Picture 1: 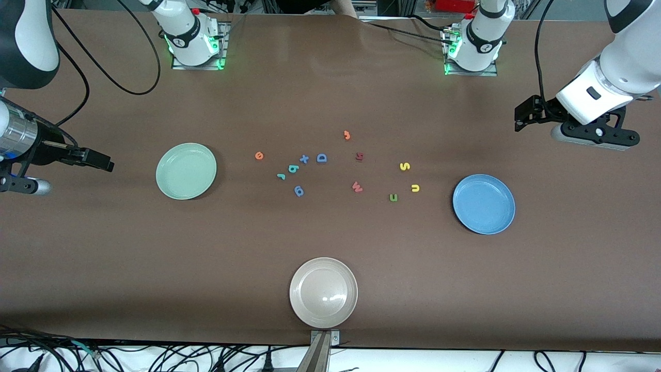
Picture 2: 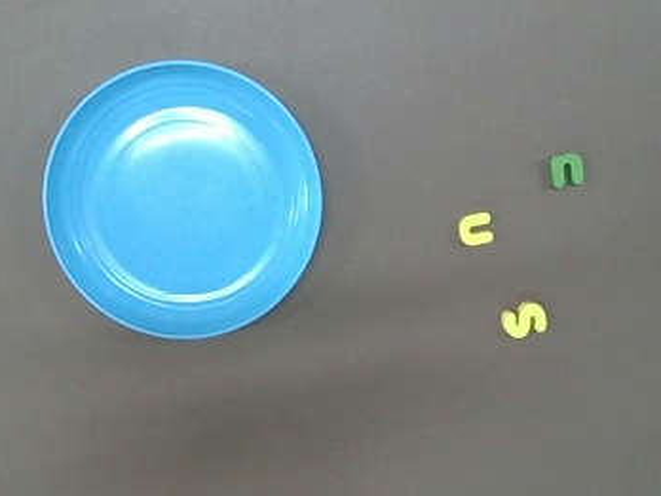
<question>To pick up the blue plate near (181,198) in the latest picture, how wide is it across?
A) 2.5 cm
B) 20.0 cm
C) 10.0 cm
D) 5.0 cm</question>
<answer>B)</answer>
